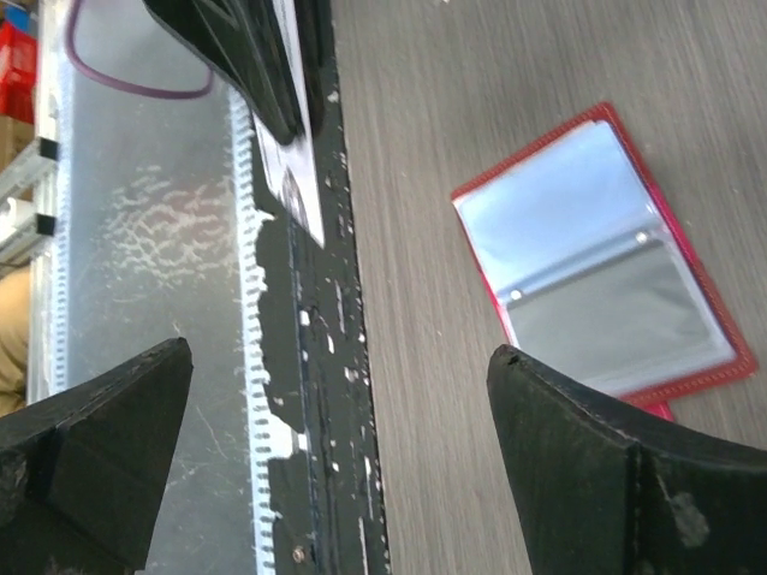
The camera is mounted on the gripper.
0.08 meters forward along the gripper axis — would that still leave it short of the red card holder at 733,369?
1. No
2. Yes
-> 1.
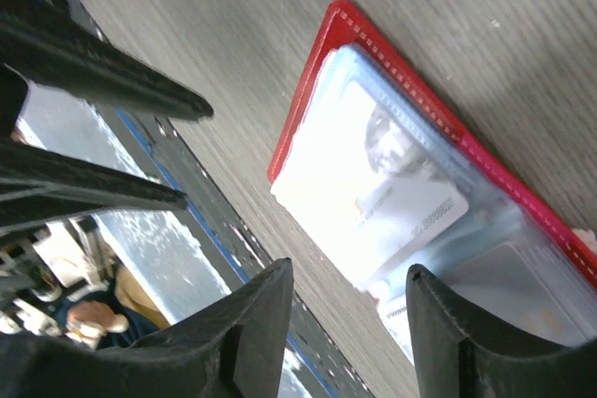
0.07 meters forward along the gripper axis — would that still leave it short of the red card holder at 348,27?
1. Yes
2. No
-> 2.
